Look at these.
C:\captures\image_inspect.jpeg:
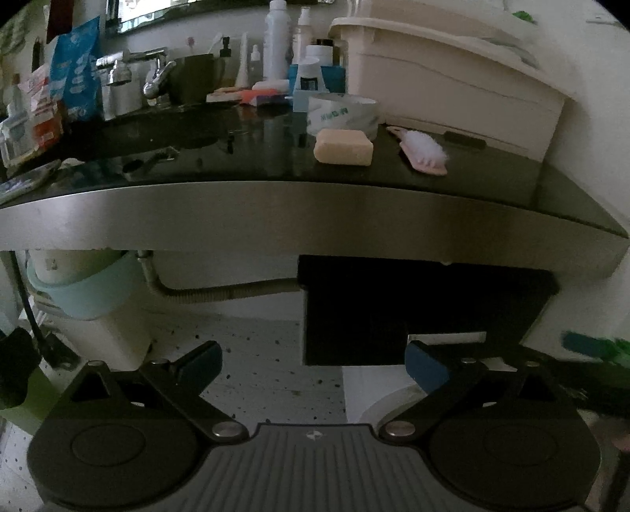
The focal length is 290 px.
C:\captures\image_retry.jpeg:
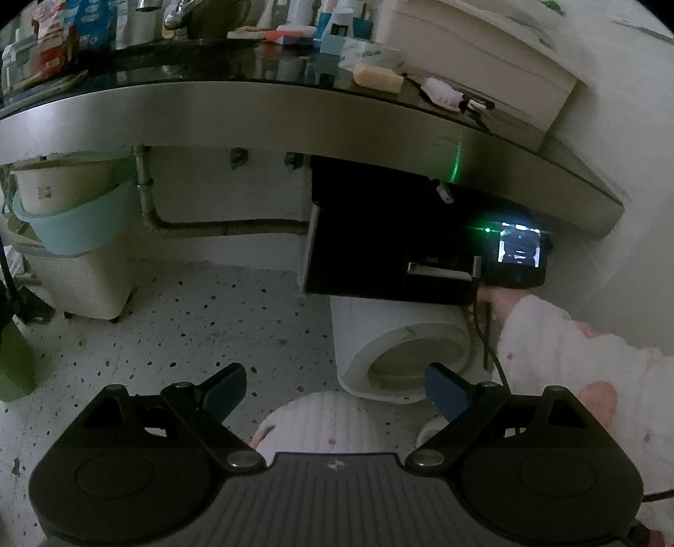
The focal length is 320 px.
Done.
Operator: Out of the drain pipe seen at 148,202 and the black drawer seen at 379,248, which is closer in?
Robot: The black drawer.
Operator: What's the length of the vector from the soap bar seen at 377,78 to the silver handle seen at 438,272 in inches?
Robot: About 12.8 inches.
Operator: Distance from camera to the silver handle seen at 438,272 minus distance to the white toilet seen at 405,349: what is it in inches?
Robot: About -6.6 inches.
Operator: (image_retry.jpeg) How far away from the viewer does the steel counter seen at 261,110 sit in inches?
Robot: About 9.7 inches.
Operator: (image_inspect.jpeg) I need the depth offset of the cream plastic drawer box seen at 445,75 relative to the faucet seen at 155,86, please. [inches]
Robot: About -5.8 inches.
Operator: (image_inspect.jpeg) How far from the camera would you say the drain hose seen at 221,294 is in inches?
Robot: About 27.2 inches.
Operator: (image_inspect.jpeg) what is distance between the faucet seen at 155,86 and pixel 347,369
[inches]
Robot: About 32.9 inches.
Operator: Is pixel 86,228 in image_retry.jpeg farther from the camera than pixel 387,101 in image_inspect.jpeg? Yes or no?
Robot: Yes.
